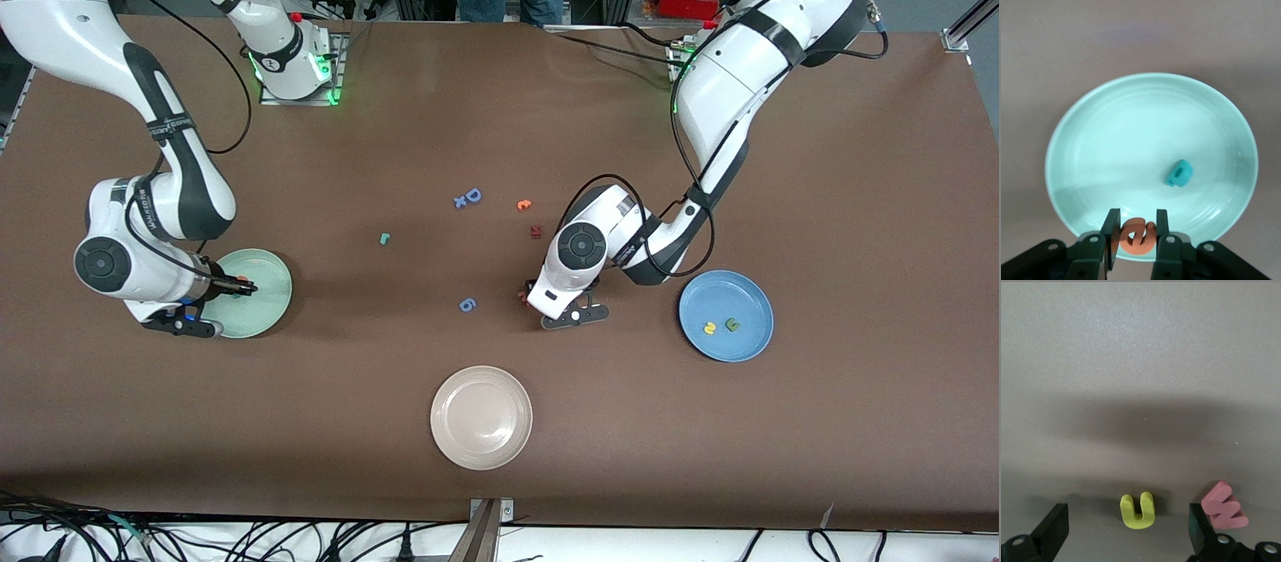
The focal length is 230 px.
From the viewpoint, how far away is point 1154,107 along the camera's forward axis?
21.0 cm

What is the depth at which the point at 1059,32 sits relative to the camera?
19.3cm

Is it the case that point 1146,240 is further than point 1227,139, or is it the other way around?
point 1227,139

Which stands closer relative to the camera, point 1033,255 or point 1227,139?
point 1033,255

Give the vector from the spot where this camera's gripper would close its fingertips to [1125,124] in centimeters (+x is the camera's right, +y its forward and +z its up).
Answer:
(-1.3, 5.2, 7.5)

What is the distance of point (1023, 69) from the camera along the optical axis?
0.663ft

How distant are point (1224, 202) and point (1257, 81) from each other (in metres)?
0.129

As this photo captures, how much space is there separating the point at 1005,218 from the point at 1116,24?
0.756 ft

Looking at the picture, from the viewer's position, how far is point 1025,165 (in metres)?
0.232

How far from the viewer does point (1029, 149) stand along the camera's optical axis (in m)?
0.227

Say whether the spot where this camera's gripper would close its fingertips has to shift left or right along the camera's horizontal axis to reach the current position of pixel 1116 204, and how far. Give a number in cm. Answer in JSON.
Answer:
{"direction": "left", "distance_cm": 2.5}

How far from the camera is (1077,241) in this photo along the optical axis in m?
0.125

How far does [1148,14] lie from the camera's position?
18.9 centimetres

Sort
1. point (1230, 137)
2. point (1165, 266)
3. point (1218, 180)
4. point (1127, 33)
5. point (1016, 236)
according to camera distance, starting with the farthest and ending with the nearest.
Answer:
point (1016, 236)
point (1218, 180)
point (1230, 137)
point (1127, 33)
point (1165, 266)

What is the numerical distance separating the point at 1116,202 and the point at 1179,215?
0.073 m

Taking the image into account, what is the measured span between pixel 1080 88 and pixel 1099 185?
9.8cm

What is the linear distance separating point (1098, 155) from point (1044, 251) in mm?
122

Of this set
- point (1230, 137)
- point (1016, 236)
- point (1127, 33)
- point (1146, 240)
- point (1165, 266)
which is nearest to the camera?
point (1165, 266)

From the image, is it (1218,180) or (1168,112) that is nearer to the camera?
(1168,112)

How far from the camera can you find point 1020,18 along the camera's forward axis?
18.9 cm

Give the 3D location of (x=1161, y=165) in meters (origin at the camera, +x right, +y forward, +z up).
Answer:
(0.022, 0.232, -0.026)

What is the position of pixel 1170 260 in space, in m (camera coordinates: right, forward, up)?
(0.012, 0.096, -0.052)

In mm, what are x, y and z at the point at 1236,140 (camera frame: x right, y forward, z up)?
(92, 211, -1)

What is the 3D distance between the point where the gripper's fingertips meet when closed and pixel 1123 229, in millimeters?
15

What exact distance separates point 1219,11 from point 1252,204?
0.207 m

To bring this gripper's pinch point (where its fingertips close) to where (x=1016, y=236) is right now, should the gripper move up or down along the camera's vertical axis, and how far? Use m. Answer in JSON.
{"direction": "down", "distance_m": 0.050}

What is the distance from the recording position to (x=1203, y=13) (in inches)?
7.45
